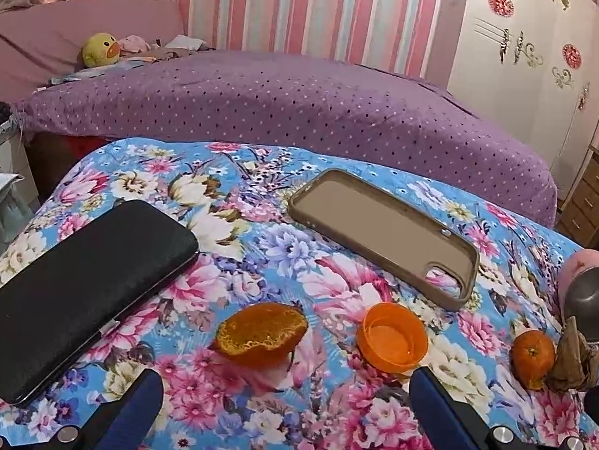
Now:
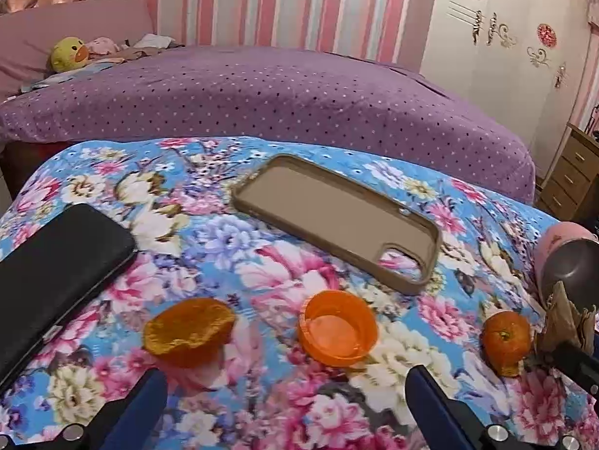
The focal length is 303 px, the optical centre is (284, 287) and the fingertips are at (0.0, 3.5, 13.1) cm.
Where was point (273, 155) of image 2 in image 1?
[324, 169]
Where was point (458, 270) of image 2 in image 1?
[492, 290]
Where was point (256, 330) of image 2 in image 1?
[318, 336]
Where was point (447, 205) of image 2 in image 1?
[483, 228]
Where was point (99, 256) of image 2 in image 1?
[162, 254]
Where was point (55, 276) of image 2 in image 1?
[113, 270]
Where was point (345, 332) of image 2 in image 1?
[399, 342]
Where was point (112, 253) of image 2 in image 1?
[175, 252]
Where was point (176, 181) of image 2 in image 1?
[231, 186]
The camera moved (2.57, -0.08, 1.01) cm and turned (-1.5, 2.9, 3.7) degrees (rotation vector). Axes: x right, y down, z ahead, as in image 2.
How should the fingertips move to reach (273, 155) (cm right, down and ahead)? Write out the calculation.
In image 1: (324, 169)
Lens distortion: too large to triangulate
Depth by eye: about 23.1 cm
Right of the camera: about -0.9 cm
Down from the camera: about -10.8 cm
Offset = (right, down, depth) - fingertips = (-0.9, -10.8, 23.1) - (0.0, 3.5, 13.1) = (-0.9, -14.3, 10.0) cm
If I closed now, would that point be between the fingertips? no
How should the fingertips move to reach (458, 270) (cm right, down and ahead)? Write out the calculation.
In image 1: (492, 290)
Lens distortion: too large to triangulate
Depth by eye: about 19.1 cm
Right of the camera: about 12.4 cm
Down from the camera: about -1.2 cm
Offset = (right, down, depth) - fingertips = (12.4, -1.2, 19.1) - (0.0, 3.5, 13.1) = (12.4, -4.7, 6.0) cm
If I closed now, would that point be between the fingertips? no
